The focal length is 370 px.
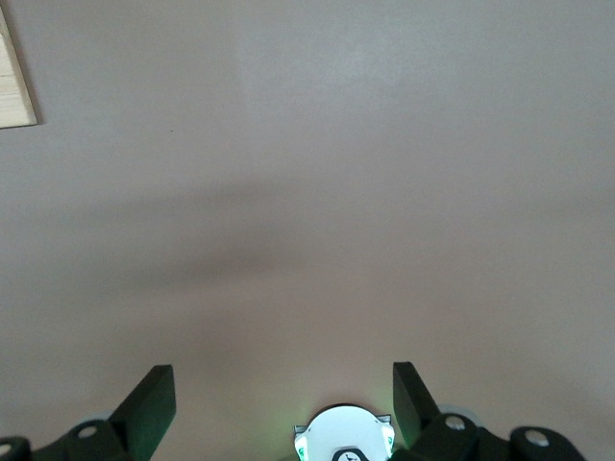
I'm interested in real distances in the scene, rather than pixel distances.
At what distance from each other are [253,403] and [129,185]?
1.435ft

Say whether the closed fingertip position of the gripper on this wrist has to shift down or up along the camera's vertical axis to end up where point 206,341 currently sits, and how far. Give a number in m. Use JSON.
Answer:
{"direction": "down", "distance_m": 0.128}

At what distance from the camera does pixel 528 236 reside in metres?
0.61

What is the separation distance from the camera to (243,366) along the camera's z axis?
0.65 meters

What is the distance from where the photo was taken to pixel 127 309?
24.09 inches

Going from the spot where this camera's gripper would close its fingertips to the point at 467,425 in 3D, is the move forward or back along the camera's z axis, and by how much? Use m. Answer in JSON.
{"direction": "back", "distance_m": 0.062}

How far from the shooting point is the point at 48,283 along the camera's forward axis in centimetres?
59.1

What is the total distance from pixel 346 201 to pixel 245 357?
1.067ft

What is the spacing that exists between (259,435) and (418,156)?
1.907ft

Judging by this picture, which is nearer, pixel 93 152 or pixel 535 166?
pixel 93 152

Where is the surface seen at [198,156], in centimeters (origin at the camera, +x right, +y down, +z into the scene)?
(-16.4, -11.2, 54.6)

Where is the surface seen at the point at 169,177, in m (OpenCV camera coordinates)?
(-0.209, -0.082, 0.553)

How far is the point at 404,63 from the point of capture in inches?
20.54

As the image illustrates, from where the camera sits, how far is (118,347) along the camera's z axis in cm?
63.1

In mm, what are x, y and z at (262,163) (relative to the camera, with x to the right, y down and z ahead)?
(-70, -102, 553)

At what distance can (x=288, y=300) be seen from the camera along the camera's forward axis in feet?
2.04

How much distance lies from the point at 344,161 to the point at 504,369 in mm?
489

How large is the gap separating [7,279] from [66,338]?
13.2 centimetres

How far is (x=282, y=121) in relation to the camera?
537mm

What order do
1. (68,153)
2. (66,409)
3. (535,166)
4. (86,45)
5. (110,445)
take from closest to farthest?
(110,445), (86,45), (68,153), (535,166), (66,409)

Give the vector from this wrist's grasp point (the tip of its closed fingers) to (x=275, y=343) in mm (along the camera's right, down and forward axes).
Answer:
(-49, 133, 480)

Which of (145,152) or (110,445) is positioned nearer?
(110,445)

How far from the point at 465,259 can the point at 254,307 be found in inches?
14.19

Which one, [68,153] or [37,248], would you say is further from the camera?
[37,248]

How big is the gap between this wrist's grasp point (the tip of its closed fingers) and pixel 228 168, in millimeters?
433

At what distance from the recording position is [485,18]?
0.51 metres

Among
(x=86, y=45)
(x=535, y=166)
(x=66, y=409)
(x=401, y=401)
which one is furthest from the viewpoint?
(x=66, y=409)
